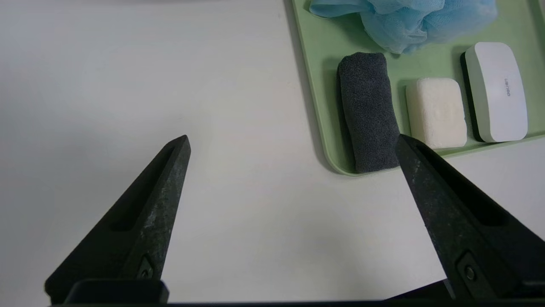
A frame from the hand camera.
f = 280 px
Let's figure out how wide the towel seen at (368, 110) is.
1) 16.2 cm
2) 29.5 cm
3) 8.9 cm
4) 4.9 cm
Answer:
4) 4.9 cm
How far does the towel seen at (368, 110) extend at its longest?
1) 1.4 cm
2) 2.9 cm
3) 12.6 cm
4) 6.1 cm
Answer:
3) 12.6 cm
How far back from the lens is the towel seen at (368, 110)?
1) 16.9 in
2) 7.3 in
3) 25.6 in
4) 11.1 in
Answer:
4) 11.1 in
